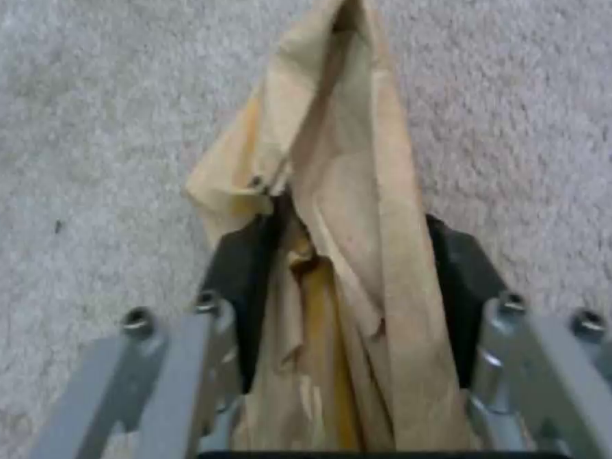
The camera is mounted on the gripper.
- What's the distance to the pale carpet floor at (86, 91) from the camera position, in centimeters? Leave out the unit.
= 14.7
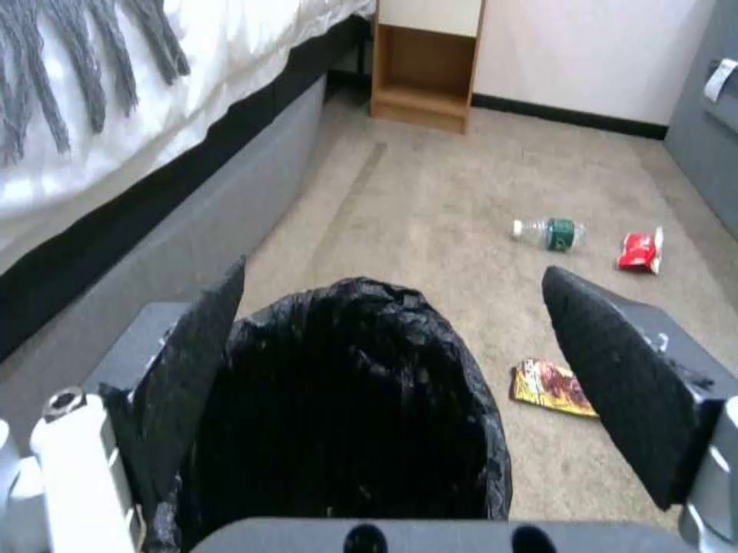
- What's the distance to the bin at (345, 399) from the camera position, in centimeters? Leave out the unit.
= 41.5
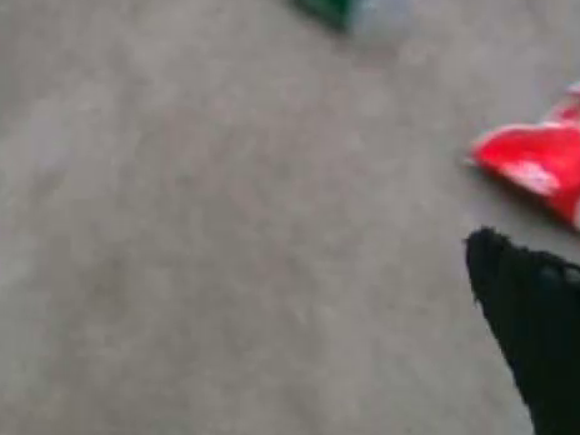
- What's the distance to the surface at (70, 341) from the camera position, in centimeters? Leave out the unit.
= 35.3
